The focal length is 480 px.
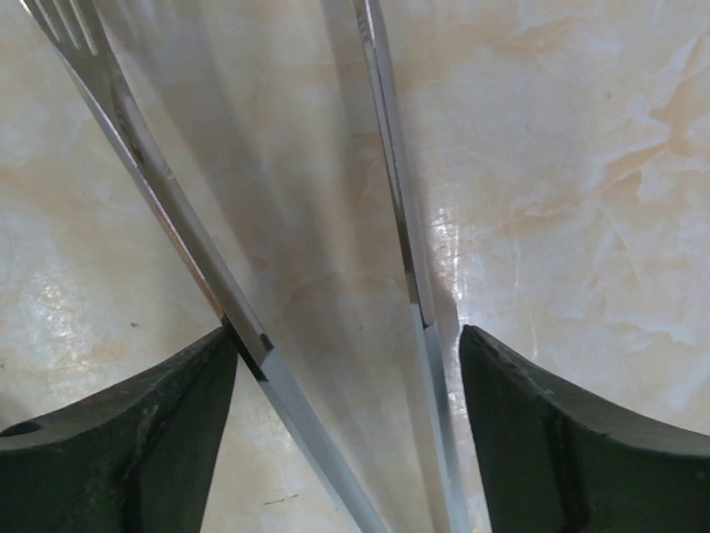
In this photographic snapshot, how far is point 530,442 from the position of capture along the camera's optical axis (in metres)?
0.092

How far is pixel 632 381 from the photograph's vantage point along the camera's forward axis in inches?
6.60

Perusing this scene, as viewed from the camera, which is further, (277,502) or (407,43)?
(277,502)

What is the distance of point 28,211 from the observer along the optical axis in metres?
0.139

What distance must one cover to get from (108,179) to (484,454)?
13.0 centimetres

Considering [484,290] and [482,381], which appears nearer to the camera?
[482,381]

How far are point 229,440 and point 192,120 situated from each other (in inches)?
4.04

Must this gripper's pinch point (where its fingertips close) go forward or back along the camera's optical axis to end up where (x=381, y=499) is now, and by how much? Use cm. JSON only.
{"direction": "forward", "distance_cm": 2.1}

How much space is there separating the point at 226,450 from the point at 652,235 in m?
0.159

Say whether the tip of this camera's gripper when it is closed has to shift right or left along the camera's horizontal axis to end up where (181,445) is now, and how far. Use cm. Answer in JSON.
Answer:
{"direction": "left", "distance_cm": 3.5}

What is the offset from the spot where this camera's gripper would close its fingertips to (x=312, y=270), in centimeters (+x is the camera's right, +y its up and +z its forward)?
(-1.1, 2.0, 0.1)

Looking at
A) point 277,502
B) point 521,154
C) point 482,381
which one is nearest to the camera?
point 482,381

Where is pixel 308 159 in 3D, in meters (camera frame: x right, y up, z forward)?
(-0.013, 0.032, 0.142)

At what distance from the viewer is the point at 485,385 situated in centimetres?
12.3

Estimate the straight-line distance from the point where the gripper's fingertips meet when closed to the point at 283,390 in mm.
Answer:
30

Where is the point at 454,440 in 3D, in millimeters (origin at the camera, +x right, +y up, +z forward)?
(35, -61, 167)

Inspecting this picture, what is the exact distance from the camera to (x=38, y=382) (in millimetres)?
151

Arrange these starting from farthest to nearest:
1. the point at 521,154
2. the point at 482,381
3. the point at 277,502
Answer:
the point at 277,502, the point at 521,154, the point at 482,381

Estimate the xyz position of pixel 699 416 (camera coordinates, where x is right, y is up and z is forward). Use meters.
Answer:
(0.127, -0.056, 0.173)

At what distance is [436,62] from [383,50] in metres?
0.016

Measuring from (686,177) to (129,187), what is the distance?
17.3cm

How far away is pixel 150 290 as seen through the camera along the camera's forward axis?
5.79 inches

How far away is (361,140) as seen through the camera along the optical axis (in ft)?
0.466

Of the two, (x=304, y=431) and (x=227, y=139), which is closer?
(x=227, y=139)

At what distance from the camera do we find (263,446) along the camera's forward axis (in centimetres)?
16.2

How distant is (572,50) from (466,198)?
5.3cm

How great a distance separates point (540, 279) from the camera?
156mm
